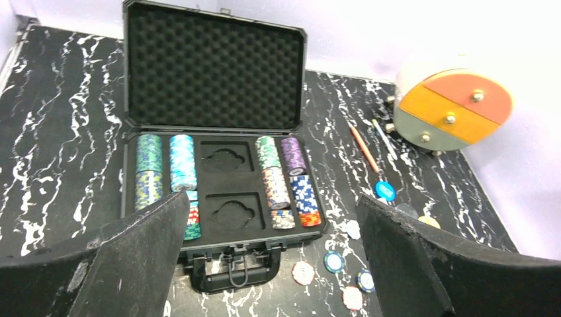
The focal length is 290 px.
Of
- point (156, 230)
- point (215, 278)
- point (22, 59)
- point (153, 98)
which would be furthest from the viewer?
point (22, 59)

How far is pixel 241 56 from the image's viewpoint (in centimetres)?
54.2

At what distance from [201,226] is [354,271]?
29.8 cm

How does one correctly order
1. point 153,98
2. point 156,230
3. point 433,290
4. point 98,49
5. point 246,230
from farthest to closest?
point 98,49, point 153,98, point 246,230, point 156,230, point 433,290

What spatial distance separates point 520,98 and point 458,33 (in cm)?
24.8

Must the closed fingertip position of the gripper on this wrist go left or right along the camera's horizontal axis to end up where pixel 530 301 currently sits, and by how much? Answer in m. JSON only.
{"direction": "right", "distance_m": 0.049}

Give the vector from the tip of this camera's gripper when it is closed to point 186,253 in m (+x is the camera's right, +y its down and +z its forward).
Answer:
(-0.126, 0.115, 0.260)

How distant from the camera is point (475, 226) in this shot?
2.300 ft

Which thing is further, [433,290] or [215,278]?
[215,278]

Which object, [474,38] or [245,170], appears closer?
[245,170]

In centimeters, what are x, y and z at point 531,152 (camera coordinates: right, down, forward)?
(66.1, -2.2, 72.9)

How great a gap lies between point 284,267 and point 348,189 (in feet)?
0.775

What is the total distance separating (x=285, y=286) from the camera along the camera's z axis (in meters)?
0.476

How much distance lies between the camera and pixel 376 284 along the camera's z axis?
12.0 centimetres

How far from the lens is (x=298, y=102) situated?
599mm

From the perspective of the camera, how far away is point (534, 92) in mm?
729

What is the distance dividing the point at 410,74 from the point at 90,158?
2.323 ft

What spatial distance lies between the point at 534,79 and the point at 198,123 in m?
0.851

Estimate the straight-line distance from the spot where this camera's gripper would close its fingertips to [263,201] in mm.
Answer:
341

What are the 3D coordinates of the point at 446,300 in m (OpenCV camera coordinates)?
(0.043, 0.035, 0.071)

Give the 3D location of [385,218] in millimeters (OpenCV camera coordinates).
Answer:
(42, 22, 110)

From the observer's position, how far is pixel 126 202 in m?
0.413

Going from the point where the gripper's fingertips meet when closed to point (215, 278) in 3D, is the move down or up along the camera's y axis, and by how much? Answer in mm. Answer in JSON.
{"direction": "down", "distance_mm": 158}

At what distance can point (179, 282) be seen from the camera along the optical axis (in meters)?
0.428

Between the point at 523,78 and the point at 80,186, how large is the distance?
3.455 ft

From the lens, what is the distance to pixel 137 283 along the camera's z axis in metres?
0.095

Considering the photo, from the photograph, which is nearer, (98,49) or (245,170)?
(245,170)
